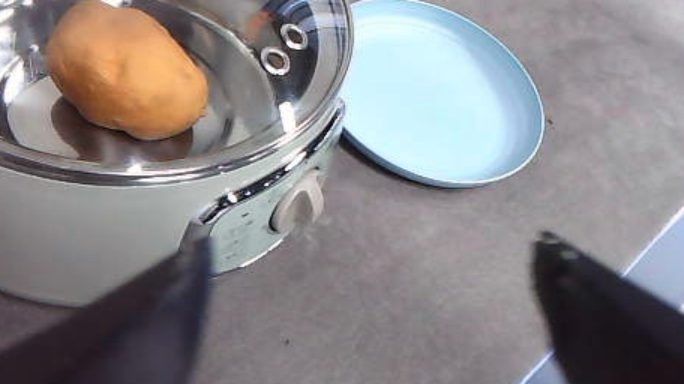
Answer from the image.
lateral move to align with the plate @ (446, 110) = Right by 59 millimetres.
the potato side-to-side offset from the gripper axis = Left by 134 millimetres.
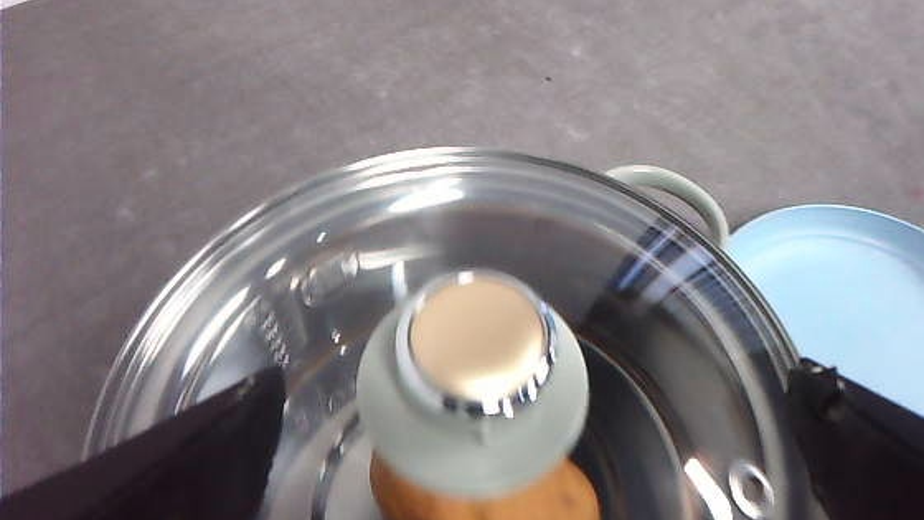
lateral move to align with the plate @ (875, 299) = Right by 208 millimetres.
